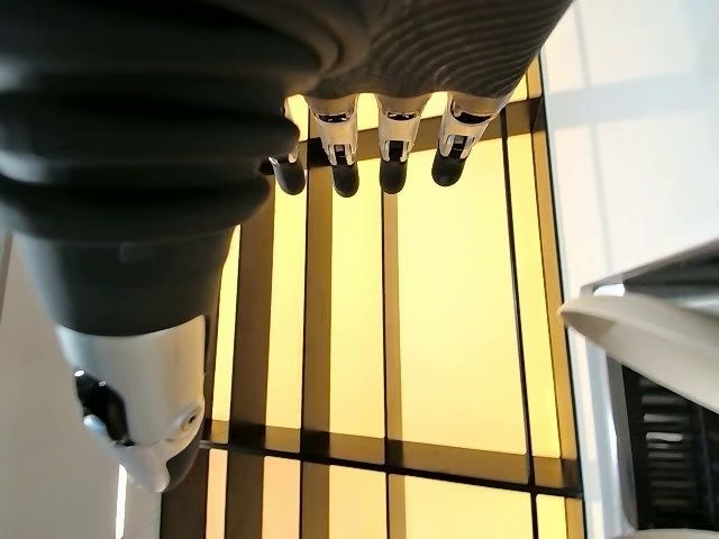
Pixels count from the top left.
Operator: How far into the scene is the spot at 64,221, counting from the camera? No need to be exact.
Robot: 2 in.
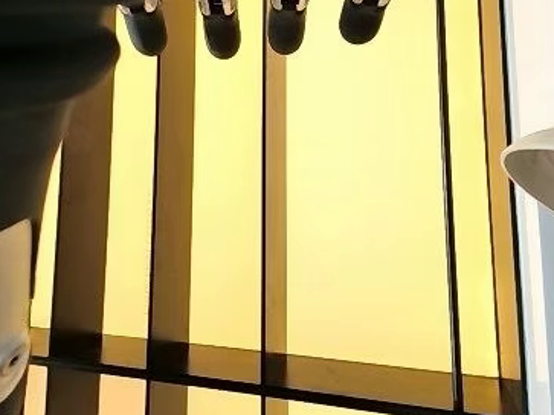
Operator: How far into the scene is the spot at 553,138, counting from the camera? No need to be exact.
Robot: 8 in.
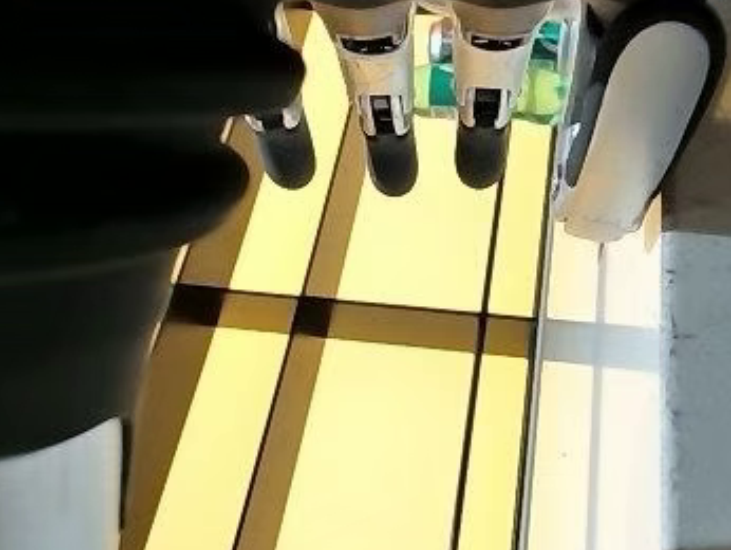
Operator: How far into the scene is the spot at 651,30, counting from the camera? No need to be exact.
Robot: 3 in.
